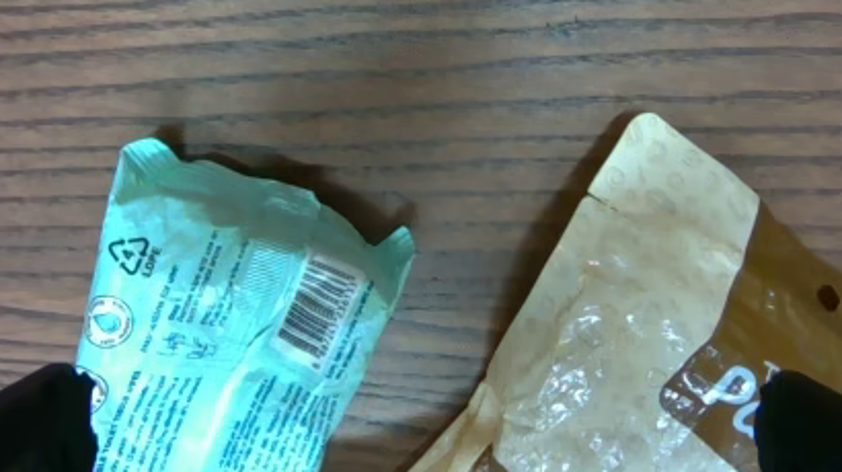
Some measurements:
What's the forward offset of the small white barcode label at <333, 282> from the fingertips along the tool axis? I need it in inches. 2.7
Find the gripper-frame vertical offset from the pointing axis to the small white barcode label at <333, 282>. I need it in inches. 1.1 down
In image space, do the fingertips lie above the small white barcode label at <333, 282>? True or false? false
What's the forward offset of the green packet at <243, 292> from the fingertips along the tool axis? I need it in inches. 2.6
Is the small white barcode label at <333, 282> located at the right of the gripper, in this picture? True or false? false
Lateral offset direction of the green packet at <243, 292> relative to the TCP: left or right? left
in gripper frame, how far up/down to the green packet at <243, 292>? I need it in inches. 1.1 down
